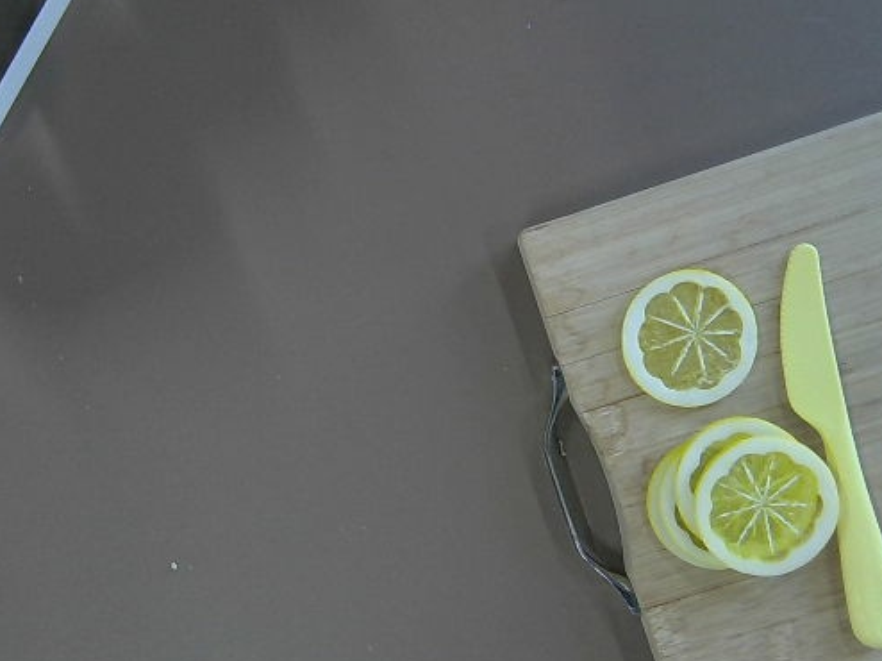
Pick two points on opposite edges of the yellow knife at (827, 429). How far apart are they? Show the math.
Real size ≈ 16.7 cm
Edges: (787, 260), (880, 647)
Apparent size = sqrt((880 - 787)^2 + (647 - 260)^2) = 398 px
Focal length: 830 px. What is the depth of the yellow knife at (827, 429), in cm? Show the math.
Depth = focal length * real size / apparent size = 830 * 16.7 / 398 = 34.8 cm
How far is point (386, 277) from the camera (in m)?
0.382
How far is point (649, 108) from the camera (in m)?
0.378
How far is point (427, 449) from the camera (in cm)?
37.8
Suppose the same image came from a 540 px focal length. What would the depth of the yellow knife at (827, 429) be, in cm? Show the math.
Depth = focal length * real size / apparent size = 540 * 16.7 / 398 = 22.7 cm
